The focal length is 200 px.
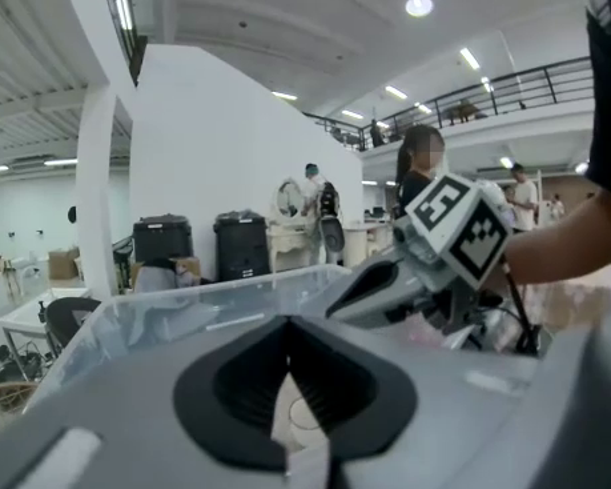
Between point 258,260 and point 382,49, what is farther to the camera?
point 382,49

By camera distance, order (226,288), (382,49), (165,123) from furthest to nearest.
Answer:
1. (382,49)
2. (165,123)
3. (226,288)

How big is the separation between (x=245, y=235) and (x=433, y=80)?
27.456 ft

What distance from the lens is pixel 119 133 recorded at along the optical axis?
7.422 ft

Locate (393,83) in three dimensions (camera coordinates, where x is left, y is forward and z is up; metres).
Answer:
(-3.363, 5.697, 5.685)

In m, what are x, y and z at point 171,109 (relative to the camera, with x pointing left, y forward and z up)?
(1.751, 1.933, 1.746)

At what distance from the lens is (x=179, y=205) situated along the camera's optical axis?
221.1 centimetres

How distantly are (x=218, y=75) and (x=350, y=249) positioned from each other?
3.535 metres

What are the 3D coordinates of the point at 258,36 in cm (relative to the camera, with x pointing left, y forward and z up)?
(112.1, 365.2, 558.4)

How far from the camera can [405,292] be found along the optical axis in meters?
0.178

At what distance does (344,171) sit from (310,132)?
3.173ft

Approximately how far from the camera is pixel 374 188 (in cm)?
851.8

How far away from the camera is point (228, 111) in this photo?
235.2cm

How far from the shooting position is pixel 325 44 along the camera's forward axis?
4.150m

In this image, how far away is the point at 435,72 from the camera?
4777 millimetres

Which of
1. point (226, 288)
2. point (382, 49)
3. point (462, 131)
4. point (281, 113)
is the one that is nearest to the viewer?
point (226, 288)

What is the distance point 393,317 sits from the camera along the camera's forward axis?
7.39 inches

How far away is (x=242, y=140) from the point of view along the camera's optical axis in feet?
8.326

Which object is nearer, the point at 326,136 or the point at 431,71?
the point at 326,136

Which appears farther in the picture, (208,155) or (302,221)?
(302,221)

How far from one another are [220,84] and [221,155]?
112.6 cm

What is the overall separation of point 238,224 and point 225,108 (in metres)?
1.817

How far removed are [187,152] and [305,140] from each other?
1.910m
